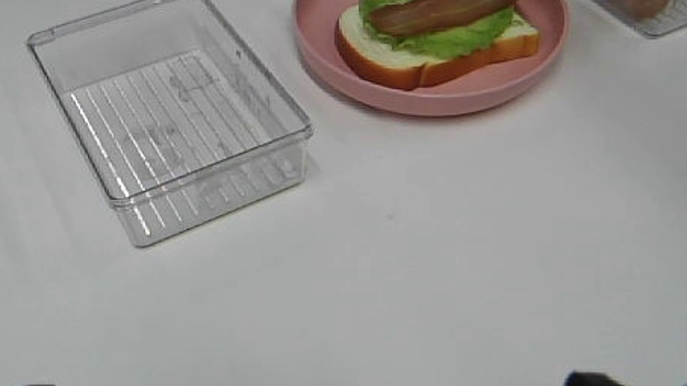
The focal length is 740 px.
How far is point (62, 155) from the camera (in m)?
0.522
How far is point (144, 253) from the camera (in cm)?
46.3
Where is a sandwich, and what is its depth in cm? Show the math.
Position in the image: (433, 24)
Edge pixels: (338, 48), (511, 5)
Apparent span = √((511 − 338)² + (48 − 5)²) = 178 px
Physical span ≈ 13.5 cm
Distance = focal length × physical span / apparent span = 740 × 13.5 / 178 = 56.1 cm
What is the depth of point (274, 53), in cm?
59.3
